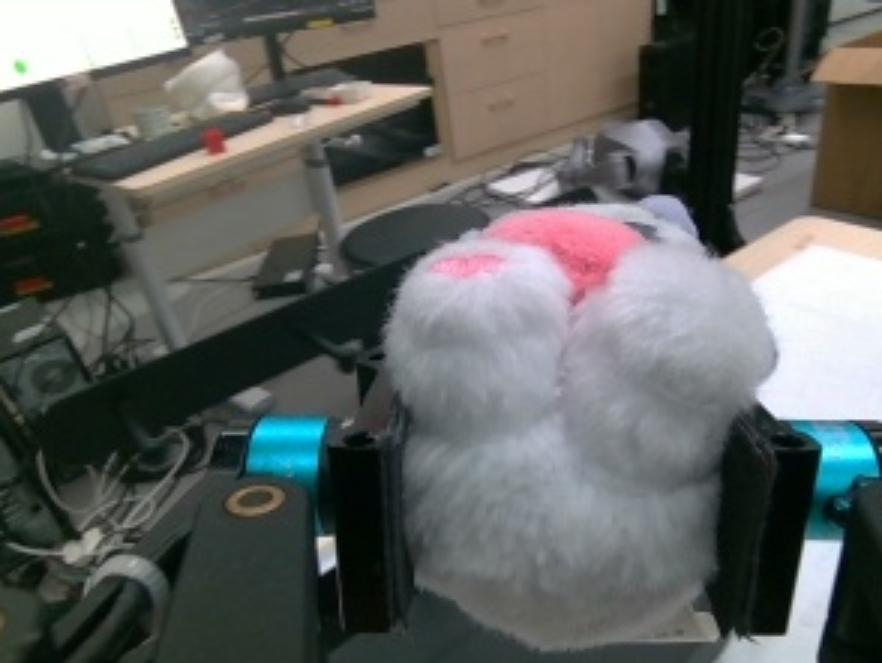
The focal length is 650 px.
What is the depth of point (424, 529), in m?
0.079
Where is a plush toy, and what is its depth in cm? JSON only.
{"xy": [580, 346], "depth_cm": 7.6}
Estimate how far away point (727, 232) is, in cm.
149.4
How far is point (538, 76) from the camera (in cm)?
294.3
